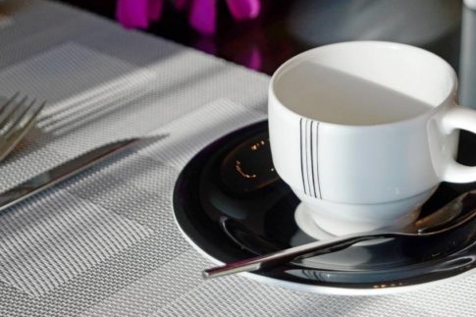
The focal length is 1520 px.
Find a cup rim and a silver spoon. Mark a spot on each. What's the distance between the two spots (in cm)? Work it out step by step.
Cup rim: at (367, 42), depth ~ 68.5 cm
Silver spoon: at (341, 242), depth ~ 63.7 cm
Offset across the image ~ 8.8 cm
Depth offset = 68.5 - 63.7 = 4.8 cm
Distance = sqrt(offset across the image**2 + depth offset**2) = sqrt(8.8**2 + 4.8**2) = 10.0 cm
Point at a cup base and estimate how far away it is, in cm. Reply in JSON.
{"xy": [346, 226], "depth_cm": 65.4}
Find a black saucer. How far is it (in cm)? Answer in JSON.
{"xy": [267, 207], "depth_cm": 68.1}
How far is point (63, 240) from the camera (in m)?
0.692
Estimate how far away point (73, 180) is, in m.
0.744
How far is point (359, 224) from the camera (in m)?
0.652
